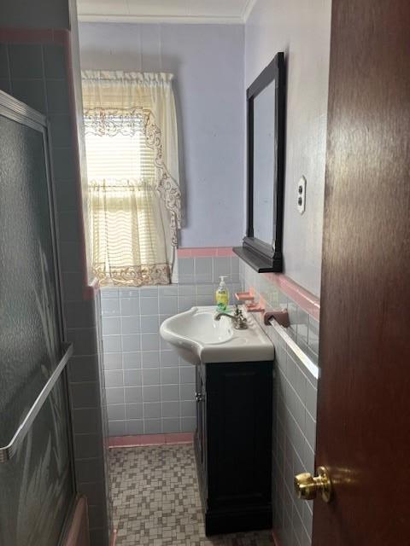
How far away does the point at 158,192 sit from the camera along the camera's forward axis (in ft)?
8.55

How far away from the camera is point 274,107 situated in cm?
190

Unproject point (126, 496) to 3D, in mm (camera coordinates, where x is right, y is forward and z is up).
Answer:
(-423, 2434, -1214)

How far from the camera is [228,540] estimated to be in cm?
212

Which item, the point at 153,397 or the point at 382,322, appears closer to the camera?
the point at 382,322

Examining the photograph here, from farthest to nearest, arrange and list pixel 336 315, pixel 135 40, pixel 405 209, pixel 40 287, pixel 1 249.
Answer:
1. pixel 135 40
2. pixel 40 287
3. pixel 1 249
4. pixel 336 315
5. pixel 405 209

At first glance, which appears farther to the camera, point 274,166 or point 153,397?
point 153,397

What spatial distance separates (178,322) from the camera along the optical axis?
2500mm

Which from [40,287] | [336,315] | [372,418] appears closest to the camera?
[372,418]

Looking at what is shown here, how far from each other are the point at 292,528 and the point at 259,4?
235cm

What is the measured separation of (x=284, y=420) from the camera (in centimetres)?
187

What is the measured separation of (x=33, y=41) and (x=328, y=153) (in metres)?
1.23

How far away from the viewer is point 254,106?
93.2 inches

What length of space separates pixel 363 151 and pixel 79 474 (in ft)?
5.56

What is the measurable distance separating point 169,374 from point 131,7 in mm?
2098

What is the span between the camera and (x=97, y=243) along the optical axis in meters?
2.61

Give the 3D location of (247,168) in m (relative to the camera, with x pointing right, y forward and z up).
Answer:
(0.24, 2.54, 0.59)

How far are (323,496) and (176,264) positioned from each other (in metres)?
1.94

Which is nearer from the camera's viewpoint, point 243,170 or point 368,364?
point 368,364

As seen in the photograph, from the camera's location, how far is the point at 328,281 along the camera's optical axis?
2.92 feet

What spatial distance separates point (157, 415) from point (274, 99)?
6.59ft

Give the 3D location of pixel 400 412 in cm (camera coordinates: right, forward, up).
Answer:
(26, 61, -19)

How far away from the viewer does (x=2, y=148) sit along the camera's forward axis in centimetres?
123
